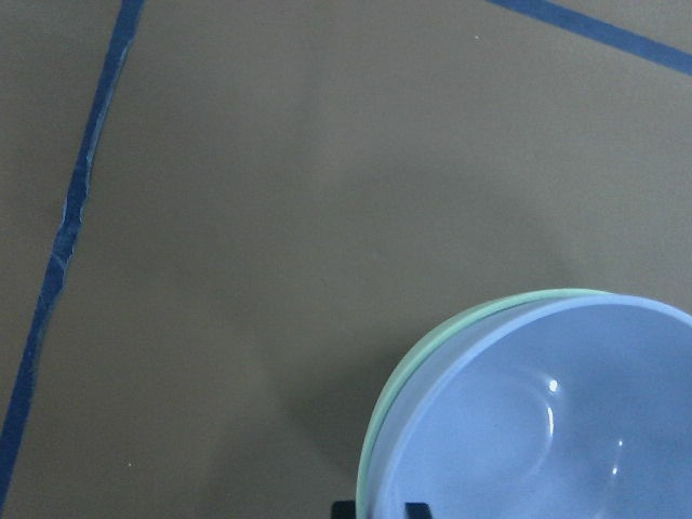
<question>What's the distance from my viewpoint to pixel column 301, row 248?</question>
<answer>~0.231 m</answer>
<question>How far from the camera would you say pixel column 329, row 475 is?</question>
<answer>~0.237 m</answer>
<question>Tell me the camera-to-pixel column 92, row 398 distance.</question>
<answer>~0.228 m</answer>
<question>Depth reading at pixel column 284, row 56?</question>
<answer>~0.227 m</answer>
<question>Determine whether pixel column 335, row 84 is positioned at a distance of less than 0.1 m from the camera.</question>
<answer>No</answer>
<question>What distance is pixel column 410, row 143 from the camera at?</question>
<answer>~0.232 m</answer>
